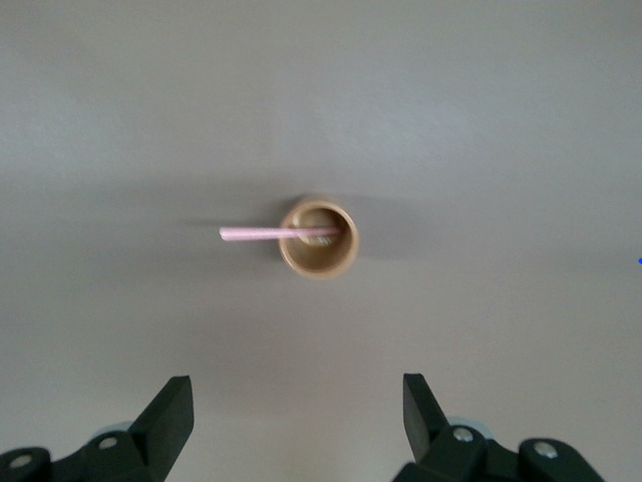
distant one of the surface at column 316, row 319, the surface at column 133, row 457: The surface at column 316, row 319.
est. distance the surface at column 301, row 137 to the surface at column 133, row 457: 443 mm.
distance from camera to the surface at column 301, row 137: 499 mm.
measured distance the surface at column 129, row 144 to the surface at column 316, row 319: 344 mm.
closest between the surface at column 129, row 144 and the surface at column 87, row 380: The surface at column 129, row 144.
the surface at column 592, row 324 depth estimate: 553 mm.
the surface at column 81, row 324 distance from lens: 561 mm.
